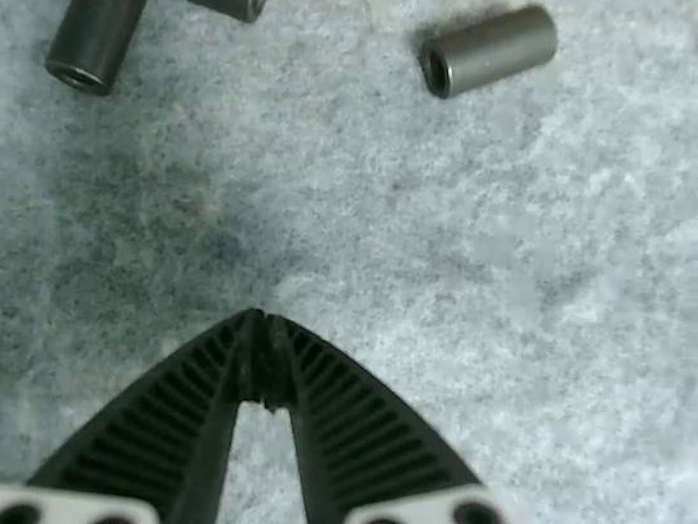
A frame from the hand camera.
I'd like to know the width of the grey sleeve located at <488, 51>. The grey sleeve located at <488, 51>: about 18 mm.
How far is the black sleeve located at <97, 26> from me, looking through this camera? Around 152 mm.
